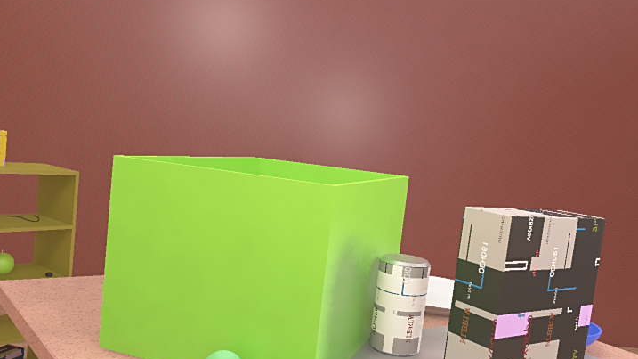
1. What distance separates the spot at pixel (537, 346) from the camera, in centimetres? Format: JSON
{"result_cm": 61.5}
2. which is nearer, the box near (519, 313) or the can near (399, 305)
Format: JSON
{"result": "box"}
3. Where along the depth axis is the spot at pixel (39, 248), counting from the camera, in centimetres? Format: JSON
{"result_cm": 200.5}
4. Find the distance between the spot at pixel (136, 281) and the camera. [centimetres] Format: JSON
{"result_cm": 66.8}
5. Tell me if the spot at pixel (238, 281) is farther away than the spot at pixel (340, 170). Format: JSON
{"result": false}
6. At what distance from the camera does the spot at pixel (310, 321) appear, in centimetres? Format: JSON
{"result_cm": 60.2}
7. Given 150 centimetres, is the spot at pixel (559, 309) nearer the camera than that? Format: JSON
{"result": true}
